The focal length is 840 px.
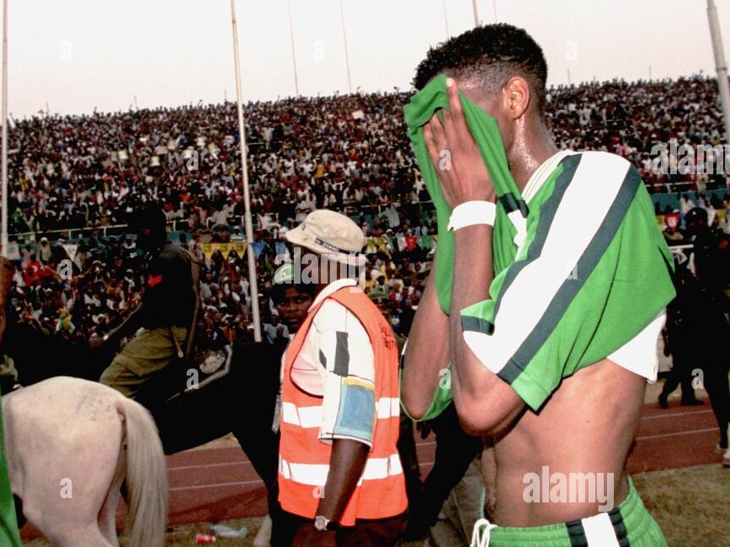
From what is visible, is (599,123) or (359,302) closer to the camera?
(359,302)

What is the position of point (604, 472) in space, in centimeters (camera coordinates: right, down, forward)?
(46, 39, 164)

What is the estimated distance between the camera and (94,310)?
16179 mm

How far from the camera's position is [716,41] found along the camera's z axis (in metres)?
14.1

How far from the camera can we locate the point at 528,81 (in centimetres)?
198

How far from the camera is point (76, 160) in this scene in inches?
1105

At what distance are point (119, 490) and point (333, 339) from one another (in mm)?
2787

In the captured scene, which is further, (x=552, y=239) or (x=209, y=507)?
(x=209, y=507)

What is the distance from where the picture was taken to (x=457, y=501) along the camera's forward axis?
4.06 metres

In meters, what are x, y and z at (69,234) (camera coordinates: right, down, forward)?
(-6.73, -0.89, 18.94)

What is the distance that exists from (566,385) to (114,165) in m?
28.1

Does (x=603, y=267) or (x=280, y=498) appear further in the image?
(x=280, y=498)

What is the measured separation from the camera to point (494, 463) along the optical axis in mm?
1813

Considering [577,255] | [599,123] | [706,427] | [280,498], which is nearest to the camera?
[577,255]

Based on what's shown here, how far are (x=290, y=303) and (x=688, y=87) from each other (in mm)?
34434

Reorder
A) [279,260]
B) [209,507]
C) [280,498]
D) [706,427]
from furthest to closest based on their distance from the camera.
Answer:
[279,260] > [706,427] > [209,507] > [280,498]

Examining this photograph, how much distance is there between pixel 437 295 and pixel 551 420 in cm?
45

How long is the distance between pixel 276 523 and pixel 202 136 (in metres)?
27.9

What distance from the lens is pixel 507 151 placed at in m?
1.90

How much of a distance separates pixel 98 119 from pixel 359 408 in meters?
33.3

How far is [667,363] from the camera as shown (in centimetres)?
1462

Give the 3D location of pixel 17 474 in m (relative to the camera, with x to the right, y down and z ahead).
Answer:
(-1.92, 1.11, 4.53)

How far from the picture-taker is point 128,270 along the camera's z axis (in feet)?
55.3
